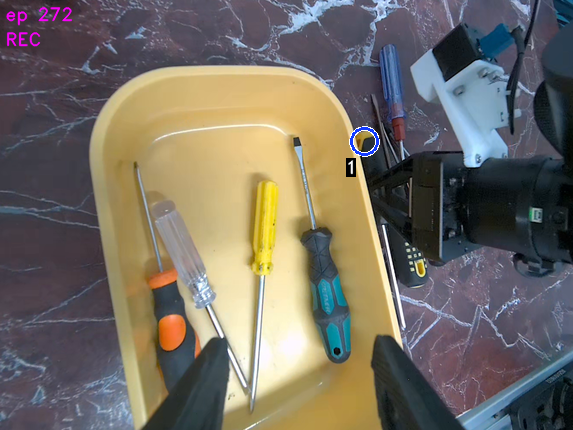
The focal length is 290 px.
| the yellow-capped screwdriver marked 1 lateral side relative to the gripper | right |
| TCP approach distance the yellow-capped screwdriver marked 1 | 0.216 m |
